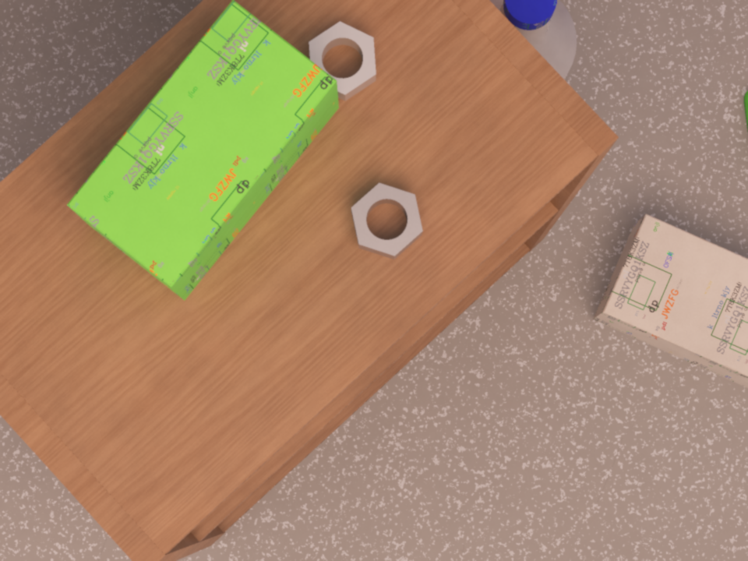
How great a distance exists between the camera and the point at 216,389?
1.012 m

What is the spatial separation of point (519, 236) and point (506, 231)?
0.213 meters

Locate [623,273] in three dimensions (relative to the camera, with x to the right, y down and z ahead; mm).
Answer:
(170, -5, 1392)

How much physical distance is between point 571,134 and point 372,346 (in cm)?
14.6

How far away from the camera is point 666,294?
1.391 meters

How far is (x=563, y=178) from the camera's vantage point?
1.023 metres

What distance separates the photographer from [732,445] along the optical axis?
56.91 inches

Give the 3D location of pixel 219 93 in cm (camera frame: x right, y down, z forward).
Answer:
(-7.2, -8.7, 95.3)

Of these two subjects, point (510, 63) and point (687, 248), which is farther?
point (687, 248)

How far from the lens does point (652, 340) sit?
1424 mm

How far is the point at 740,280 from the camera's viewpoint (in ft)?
4.568

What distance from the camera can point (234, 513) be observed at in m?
1.426

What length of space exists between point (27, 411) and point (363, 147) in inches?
8.36

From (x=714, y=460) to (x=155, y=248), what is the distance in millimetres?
621

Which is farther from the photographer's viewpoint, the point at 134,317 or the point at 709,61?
the point at 709,61

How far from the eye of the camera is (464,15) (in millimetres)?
1031

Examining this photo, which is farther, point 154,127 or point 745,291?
point 745,291

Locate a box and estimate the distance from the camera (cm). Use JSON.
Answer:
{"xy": [207, 149], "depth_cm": 95.1}
